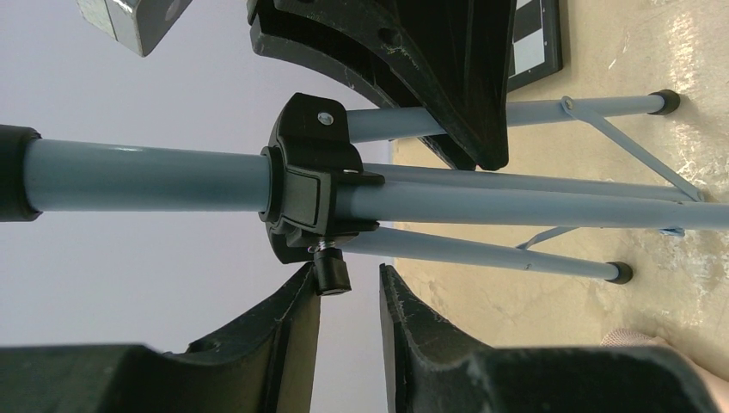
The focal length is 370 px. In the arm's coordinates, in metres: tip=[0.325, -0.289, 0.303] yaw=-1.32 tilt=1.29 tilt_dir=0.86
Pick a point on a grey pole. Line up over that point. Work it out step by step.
Grey pole: at (84, 176)
Spot straight below the gripper: (694, 256)
Error right in the image ≈ 0.019 m (as if seen from straight overhead; perspective puts the point's pixel left of the landing spot)
Error up in the image ≈ 0.028 m
Image right, in the arm's axes = (cos(yaw), sin(yaw)) = (cos(-1.32), sin(-1.32)) = (0.248, -0.969)
Image up, in the arm's axes = (-sin(yaw), cos(yaw)) = (0.969, 0.248)
Move = error right · image right + error up · image up = 0.019 · (0.248, -0.969) + 0.028 · (0.969, 0.248) = (0.032, -0.011) m
Target = tip + move = (0.325, -0.289) + (0.032, -0.011) = (0.357, -0.300) m
Distance to move = √(0.032² + (-0.011)²) = 0.034 m
Lined up before the move (within 0.02 m)? 0.034 ≥ 0.02, so no
